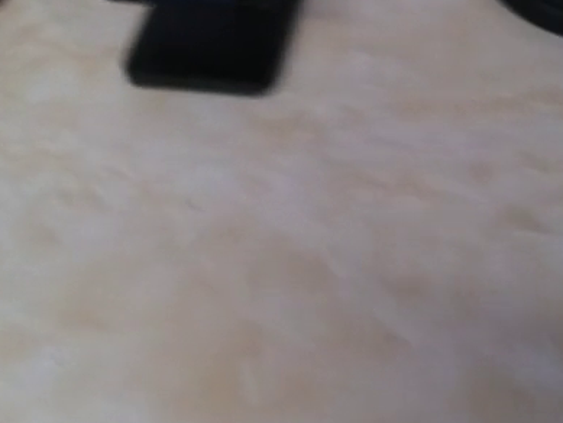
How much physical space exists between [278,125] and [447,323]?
0.355 feet

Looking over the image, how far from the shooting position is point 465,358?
0.789ft

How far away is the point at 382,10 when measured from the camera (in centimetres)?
32.6

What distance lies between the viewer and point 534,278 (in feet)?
0.824

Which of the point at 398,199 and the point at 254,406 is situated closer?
the point at 254,406

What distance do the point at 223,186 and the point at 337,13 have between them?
10.2 centimetres

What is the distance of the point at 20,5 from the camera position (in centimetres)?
36.6

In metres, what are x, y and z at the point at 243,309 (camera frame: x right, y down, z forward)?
(-0.013, 0.035, 0.262)

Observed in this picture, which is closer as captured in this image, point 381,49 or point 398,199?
point 398,199

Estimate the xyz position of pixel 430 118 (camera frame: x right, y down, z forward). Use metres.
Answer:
(0.060, -0.038, 0.293)

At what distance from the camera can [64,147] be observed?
0.312 meters

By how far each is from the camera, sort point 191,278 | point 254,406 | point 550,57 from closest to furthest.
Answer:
point 254,406, point 191,278, point 550,57

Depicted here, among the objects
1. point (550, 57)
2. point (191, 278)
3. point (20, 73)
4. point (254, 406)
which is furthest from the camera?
point (20, 73)

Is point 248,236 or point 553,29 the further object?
point 553,29

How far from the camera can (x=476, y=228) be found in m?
0.264

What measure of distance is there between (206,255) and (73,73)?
121 mm

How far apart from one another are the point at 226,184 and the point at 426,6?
125mm

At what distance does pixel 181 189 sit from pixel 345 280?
0.252 ft

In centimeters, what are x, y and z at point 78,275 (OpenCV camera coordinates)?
(-7.7, 2.5, 27.8)

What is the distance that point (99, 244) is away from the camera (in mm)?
284

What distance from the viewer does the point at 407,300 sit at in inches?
10.01

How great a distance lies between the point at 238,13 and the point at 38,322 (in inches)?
6.30

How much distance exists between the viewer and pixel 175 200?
289 millimetres
